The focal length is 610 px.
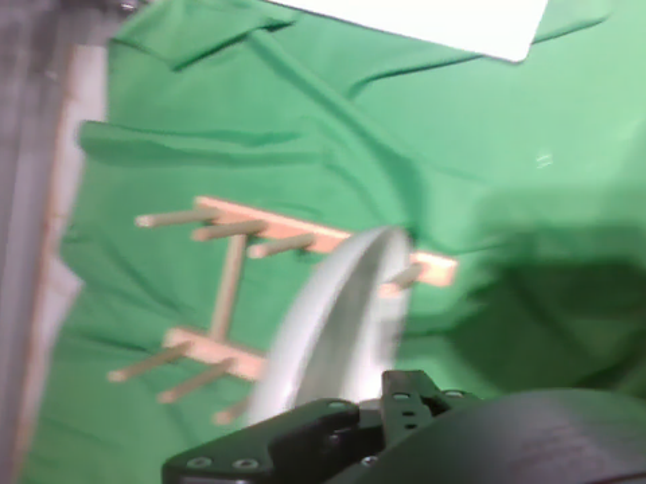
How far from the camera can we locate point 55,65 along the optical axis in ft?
1.604

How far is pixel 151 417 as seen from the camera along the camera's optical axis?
1.646 feet

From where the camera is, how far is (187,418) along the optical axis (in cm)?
49.6

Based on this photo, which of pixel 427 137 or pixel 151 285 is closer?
pixel 427 137

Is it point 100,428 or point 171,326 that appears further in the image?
point 100,428

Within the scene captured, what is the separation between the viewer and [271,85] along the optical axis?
0.437 metres

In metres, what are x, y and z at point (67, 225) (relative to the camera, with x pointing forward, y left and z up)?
(0.499, 0.211, 0.014)

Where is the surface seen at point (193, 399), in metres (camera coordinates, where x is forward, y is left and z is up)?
(0.493, 0.106, -0.129)

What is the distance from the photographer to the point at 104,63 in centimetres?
47.4

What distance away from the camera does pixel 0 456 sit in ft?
1.800

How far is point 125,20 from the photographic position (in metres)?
0.458

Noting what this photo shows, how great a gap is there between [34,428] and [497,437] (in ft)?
1.783

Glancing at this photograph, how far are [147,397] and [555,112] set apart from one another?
374mm

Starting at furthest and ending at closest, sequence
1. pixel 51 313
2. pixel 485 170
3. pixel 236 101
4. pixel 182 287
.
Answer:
pixel 51 313, pixel 182 287, pixel 236 101, pixel 485 170

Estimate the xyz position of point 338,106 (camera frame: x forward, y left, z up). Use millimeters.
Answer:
(416, -10, 92)

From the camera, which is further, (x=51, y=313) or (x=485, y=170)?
(x=51, y=313)

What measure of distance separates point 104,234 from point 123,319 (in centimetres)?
7.1

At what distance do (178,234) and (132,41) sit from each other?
15.2 cm

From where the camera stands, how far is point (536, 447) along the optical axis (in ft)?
0.285

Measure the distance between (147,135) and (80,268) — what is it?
0.416 feet

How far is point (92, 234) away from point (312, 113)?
0.691 feet

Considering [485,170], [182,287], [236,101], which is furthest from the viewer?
[182,287]

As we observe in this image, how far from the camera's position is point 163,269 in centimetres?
48.1
